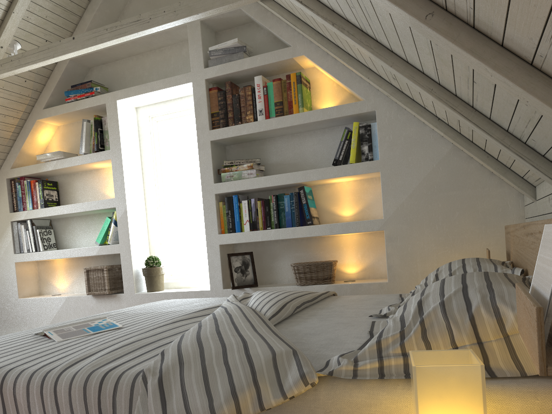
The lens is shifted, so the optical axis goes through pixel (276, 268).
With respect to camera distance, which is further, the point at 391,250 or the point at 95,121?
the point at 95,121

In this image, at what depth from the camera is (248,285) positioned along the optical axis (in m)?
2.93

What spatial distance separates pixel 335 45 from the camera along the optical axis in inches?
84.8

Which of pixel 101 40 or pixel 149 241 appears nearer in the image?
pixel 101 40

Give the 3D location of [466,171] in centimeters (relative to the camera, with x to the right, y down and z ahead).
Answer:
(97, -50, 243)

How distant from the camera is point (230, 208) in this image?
2.99m

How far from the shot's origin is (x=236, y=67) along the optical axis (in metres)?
2.87

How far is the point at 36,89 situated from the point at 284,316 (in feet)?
9.61

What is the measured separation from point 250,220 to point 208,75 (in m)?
0.94

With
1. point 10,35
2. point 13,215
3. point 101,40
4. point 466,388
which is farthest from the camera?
point 13,215

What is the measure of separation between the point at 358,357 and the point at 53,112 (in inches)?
132

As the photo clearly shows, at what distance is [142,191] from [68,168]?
598mm

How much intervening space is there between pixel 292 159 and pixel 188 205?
0.93 m

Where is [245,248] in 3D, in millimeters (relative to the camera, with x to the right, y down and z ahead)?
(-203, -136, 3163)

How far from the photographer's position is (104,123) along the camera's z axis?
10.8ft

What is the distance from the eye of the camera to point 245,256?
2.97m

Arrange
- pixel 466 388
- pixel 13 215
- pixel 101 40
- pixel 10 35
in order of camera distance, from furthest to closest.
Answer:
pixel 13 215, pixel 10 35, pixel 101 40, pixel 466 388

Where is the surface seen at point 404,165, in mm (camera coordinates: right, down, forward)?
(687, -555, 2542)

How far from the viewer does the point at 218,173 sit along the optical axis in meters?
3.00

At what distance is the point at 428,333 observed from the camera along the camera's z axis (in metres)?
0.88

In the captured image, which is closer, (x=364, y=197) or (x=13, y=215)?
(x=364, y=197)

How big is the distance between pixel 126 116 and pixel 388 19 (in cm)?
254

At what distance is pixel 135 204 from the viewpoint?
11.0 ft
